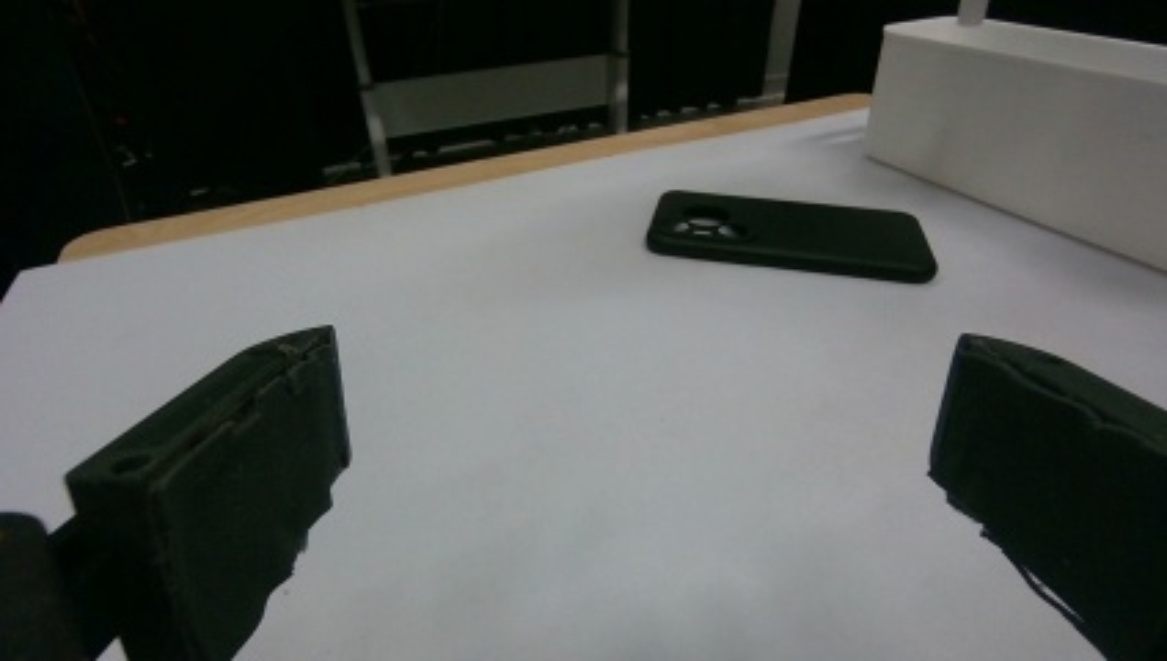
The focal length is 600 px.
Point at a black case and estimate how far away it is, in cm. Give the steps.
Pixel: (857, 240)
Edge pixels: (652, 218), (928, 250)
Span in pixels = √((928 - 652)² + (250 - 218)²) = 278 px
Physical span ≈ 16.1 cm
Distance from the camera = focal length × physical span / span in pixels = 600 × 16.1 / 278 = 34.7 cm
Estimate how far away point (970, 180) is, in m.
0.410
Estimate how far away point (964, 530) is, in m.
0.204
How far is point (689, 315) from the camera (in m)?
0.308
